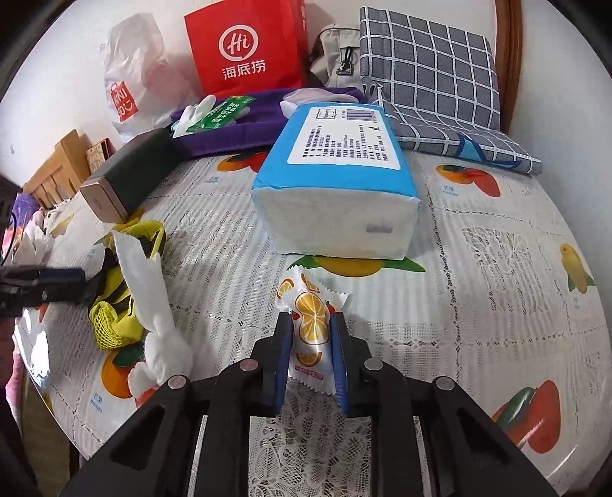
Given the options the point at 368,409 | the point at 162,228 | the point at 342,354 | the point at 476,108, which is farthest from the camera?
the point at 476,108

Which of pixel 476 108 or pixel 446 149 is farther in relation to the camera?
pixel 476 108

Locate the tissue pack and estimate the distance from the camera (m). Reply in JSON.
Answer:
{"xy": [337, 180], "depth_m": 0.113}

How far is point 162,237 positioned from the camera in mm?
154

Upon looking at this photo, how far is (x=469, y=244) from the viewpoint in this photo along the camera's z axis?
0.15 m

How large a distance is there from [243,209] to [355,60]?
0.37 meters

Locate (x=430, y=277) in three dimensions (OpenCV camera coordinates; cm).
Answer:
(7.8, 1.1, 13.9)

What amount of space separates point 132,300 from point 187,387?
9.3 cm

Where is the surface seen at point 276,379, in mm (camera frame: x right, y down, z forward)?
(-12, 40, 72)

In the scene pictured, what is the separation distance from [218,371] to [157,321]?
4.4 cm

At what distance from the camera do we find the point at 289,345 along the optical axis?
0.10 metres

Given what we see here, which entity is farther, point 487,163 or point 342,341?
point 487,163

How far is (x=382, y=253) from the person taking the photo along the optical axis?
14.4 cm

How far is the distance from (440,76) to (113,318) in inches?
19.99

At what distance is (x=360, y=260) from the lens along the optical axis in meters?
0.15

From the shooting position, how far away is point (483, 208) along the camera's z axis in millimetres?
177

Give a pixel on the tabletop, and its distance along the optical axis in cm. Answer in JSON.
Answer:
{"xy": [478, 249], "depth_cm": 14.9}

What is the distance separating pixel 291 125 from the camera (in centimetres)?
16.5

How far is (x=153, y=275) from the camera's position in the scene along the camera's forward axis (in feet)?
0.40
